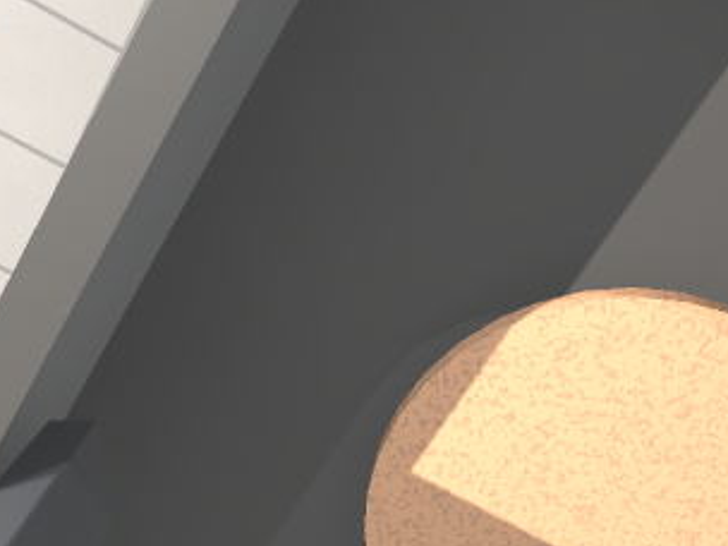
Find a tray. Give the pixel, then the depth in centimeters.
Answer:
(647, 70), 12.5 centimeters

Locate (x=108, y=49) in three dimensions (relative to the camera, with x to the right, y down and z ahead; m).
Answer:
(-0.037, -0.033, 0.136)

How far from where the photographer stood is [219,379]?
15.2 centimetres

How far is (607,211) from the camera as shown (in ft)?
0.440

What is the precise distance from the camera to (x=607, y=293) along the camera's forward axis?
0.450 ft

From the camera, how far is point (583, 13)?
124 mm

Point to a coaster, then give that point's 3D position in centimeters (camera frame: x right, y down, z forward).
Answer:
(609,511), at (4.1, 4.0, 14.9)

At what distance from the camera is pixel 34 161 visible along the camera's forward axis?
144mm

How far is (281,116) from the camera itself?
134mm

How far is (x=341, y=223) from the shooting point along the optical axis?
13.9 cm

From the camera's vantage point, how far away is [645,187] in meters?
0.132
